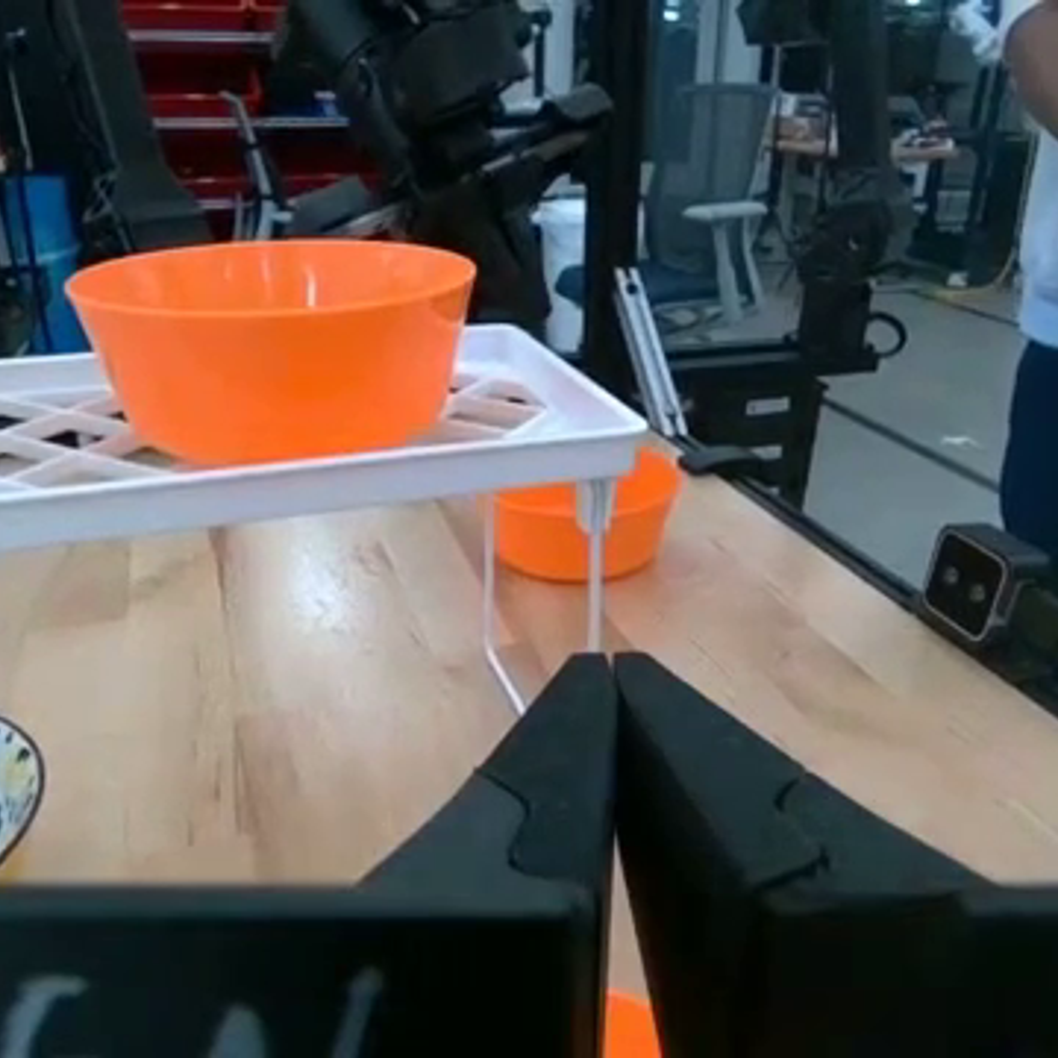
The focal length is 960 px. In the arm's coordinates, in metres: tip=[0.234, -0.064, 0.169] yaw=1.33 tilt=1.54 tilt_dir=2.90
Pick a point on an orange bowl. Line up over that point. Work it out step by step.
Orange bowl: pixel (274, 336)
Where the gripper would land: below the image
Offset right in the image ≈ -0.074 m
Offset up in the image ≈ 0.143 m
Image right, in the arm's axes = (cos(yaw), sin(yaw)) = (cos(1.33), sin(1.33)) = (0.238, 0.971)
Image up, in the arm's axes = (-sin(yaw), cos(yaw)) = (-0.971, 0.238)
Move = offset right · image right + offset up · image up = -0.074 · (0.238, 0.971) + 0.143 · (-0.971, 0.238) = (-0.156, -0.038) m
New position = tip + move = (0.234, -0.064) + (-0.156, -0.038) = (0.078, -0.102) m
Distance to move = √((-0.156)² + (-0.038)²) = 0.161 m
Lined up before the move (within 0.02 m)? 0.161 ≥ 0.02, so no
